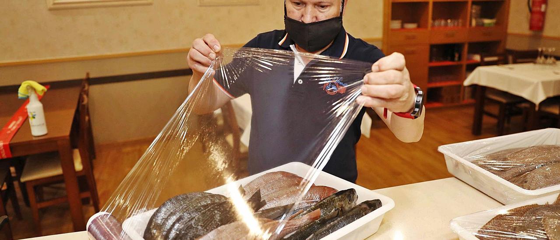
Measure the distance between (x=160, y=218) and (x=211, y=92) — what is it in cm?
48

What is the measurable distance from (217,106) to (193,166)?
0.73 feet

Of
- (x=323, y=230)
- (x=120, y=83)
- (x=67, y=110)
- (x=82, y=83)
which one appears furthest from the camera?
(x=120, y=83)

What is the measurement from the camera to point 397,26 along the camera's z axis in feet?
16.7

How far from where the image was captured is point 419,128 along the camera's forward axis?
1.24 metres

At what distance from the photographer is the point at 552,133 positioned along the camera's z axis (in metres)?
1.54

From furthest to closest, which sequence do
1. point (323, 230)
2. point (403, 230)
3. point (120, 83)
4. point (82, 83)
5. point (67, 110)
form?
1. point (120, 83)
2. point (82, 83)
3. point (67, 110)
4. point (403, 230)
5. point (323, 230)

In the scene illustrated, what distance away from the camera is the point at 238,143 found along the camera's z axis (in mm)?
1170

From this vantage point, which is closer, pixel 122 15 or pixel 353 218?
pixel 353 218

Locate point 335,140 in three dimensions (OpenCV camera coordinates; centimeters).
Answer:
(15, 5, 105)

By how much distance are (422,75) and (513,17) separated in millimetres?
1590

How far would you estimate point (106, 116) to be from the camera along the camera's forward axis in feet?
14.3

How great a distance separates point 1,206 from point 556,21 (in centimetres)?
588

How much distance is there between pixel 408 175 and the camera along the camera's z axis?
340cm

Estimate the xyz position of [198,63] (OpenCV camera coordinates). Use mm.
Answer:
(-275, -189, 1339)

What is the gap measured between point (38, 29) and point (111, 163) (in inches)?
59.2

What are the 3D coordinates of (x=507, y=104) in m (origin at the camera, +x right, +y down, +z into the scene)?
(2.34, -0.16, 4.09)

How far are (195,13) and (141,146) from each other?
1570 mm

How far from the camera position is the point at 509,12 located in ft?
18.0

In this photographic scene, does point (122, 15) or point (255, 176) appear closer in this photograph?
point (255, 176)

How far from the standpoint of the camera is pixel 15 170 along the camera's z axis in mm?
3080

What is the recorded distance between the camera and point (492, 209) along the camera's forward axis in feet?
3.59

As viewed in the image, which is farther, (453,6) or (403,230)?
(453,6)
